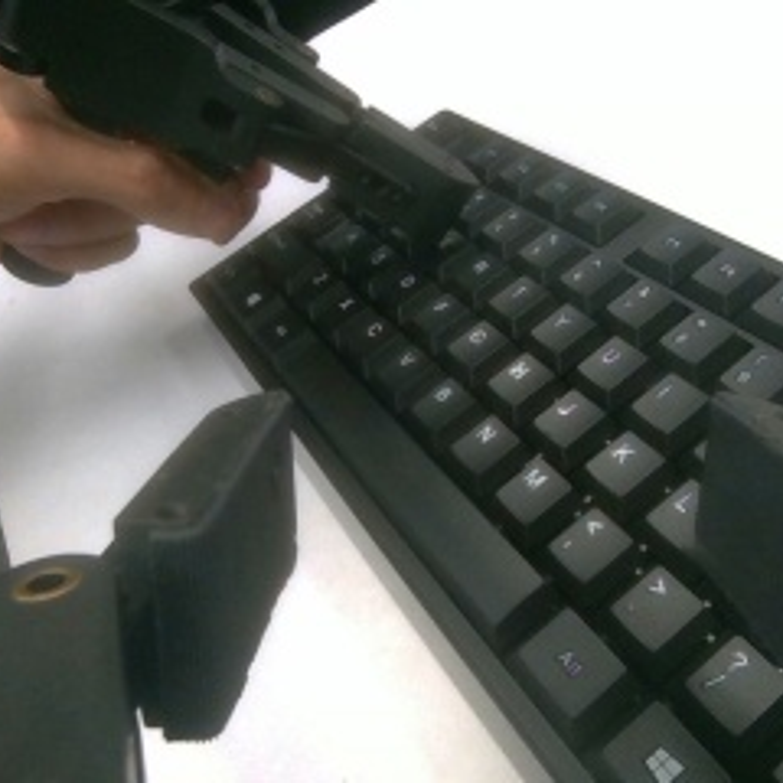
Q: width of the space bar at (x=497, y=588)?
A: The physical width of the space bar at (x=497, y=588) comes out to 17 millimetres.
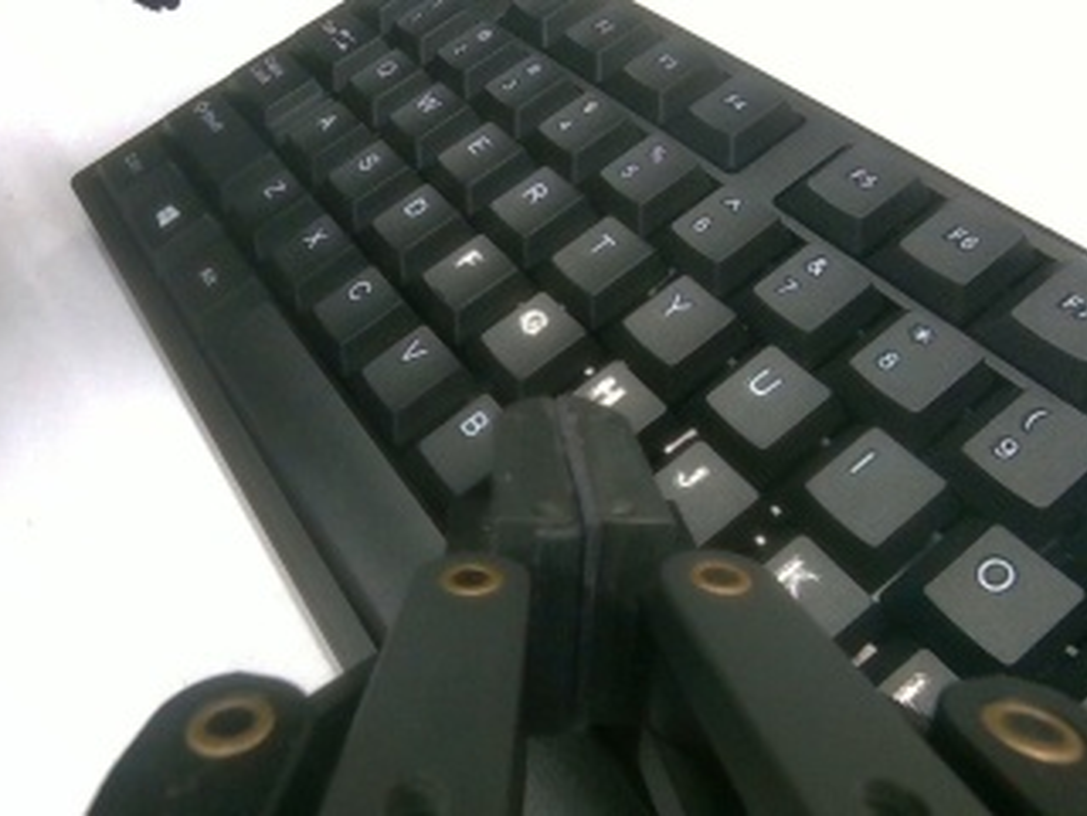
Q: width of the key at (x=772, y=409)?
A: The physical width of the key at (x=772, y=409) comes out to 16 millimetres.
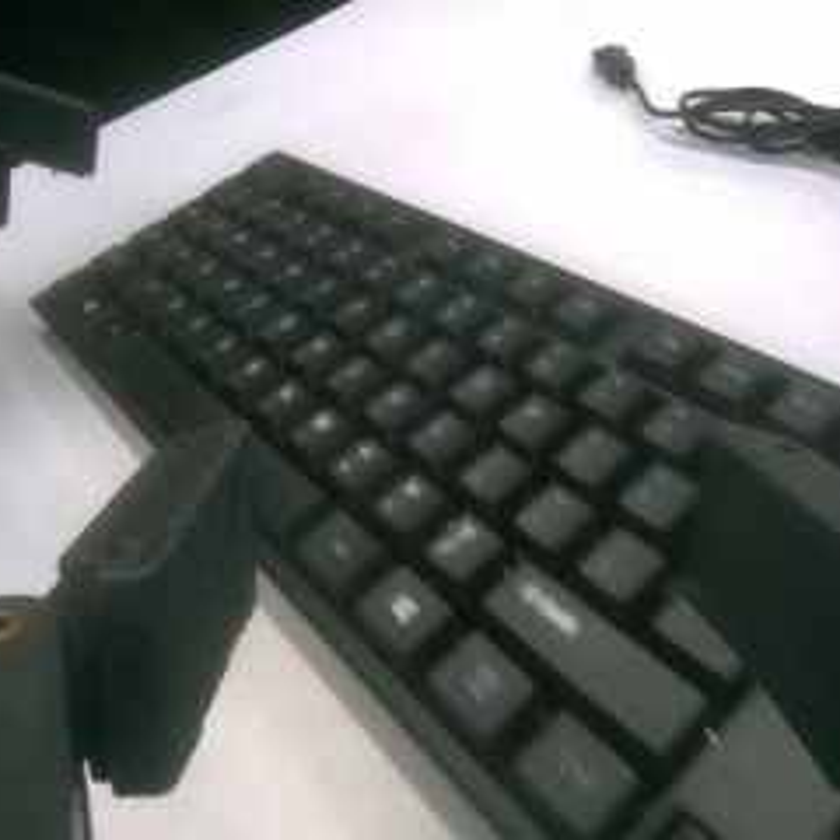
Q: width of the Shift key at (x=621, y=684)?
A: The physical width of the Shift key at (x=621, y=684) comes out to 15 millimetres.
